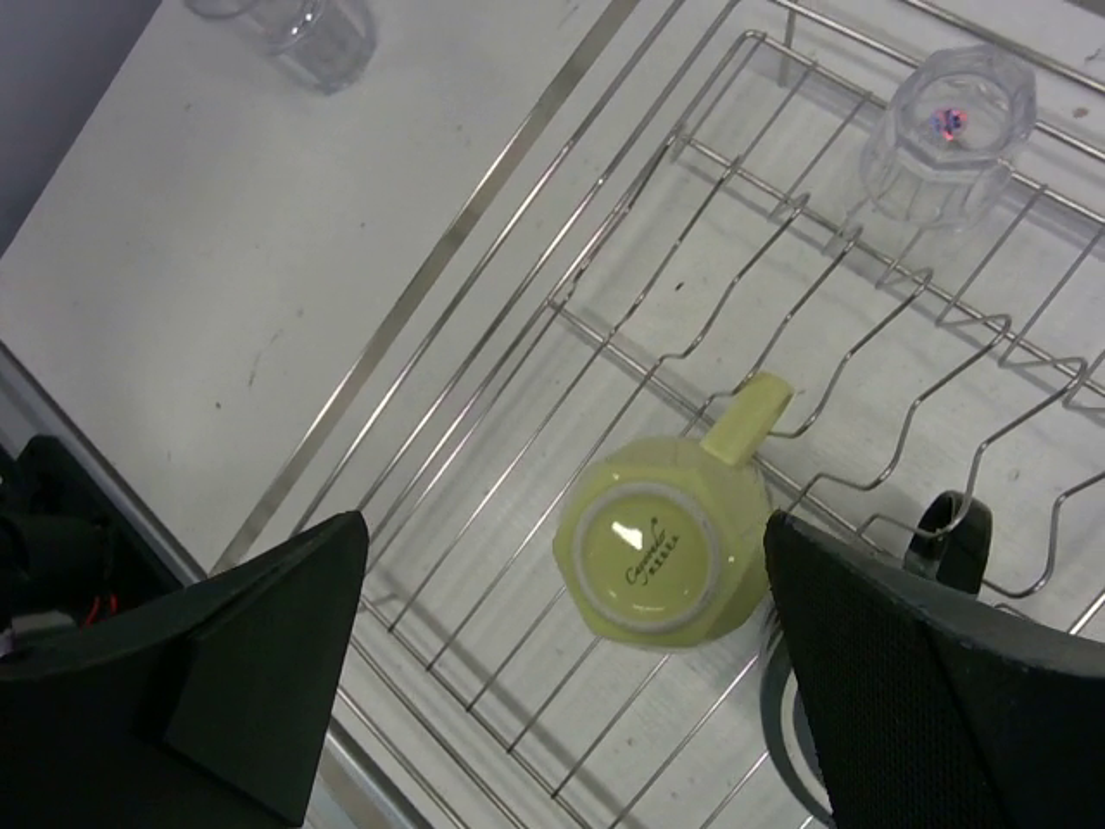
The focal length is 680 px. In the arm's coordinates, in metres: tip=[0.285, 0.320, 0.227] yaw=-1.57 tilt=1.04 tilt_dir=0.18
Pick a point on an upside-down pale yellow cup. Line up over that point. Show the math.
Upside-down pale yellow cup: pixel (665, 544)
Spot straight below the gripper: (630, 509)
Offset right in the picture: about 0.011 m
Offset up in the picture: about -0.011 m
Picture right, in the arm's axes = (cos(yaw), sin(yaw)) = (cos(-1.57), sin(-1.57)) = (0.001, -1.000)
Picture up, in the arm's axes = (-sin(yaw), cos(yaw)) = (1.000, 0.001)
Move = offset right * picture right + offset up * picture up = 0.011 * (0.001, -1.000) + (-0.011) * (1.000, 0.001) = (-0.011, -0.011) m
New position = tip + move = (0.285, 0.320) + (-0.011, -0.011) = (0.274, 0.309) m
Distance to move = sqrt((-0.011)^2 + (-0.011)^2) = 0.016 m
Lined up before moving (within 0.02 m)? 0.016 < 0.02, so yes
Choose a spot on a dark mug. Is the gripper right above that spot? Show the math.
Dark mug: pixel (953, 524)
Spot straight below the gripper: (630, 509)
Offset right in the picture: about 0.105 m
Offset up in the picture: about -0.005 m
Picture right, in the arm's axes = (cos(yaw), sin(yaw)) = (cos(-1.57), sin(-1.57)) = (0.001, -1.000)
Picture up, in the arm's axes = (-sin(yaw), cos(yaw)) = (1.000, 0.001)
Move = offset right * picture right + offset up * picture up = 0.105 * (0.001, -1.000) + (-0.005) * (1.000, 0.001) = (-0.005, -0.105) m
New position = tip + move = (0.285, 0.320) + (-0.005, -0.105) = (0.280, 0.215) m
Distance to move = sqrt((-0.005)^2 + (-0.105)^2) = 0.105 m
Lined up (within 0.02 m)? 0.105 >= 0.02, so no
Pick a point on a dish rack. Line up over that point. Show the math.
Dish rack: pixel (520, 311)
Spot straight below the gripper: (630, 509)
Offset right in the picture: about -0.092 m
Offset up in the picture: about 0.115 m
Picture right, in the arm's axes = (cos(yaw), sin(yaw)) = (cos(-1.57), sin(-1.57)) = (0.001, -1.000)
Picture up, in the arm's axes = (-sin(yaw), cos(yaw)) = (1.000, 0.001)
Move = offset right * picture right + offset up * picture up = -0.092 * (0.001, -1.000) + 0.115 * (1.000, 0.001) = (0.115, 0.092) m
New position = tip + move = (0.285, 0.320) + (0.115, 0.092) = (0.400, 0.412) m
Distance to move = sqrt(0.115^2 + 0.092^2) = 0.147 m
Lined up before moving (within 0.02 m)? 0.147 >= 0.02, so no
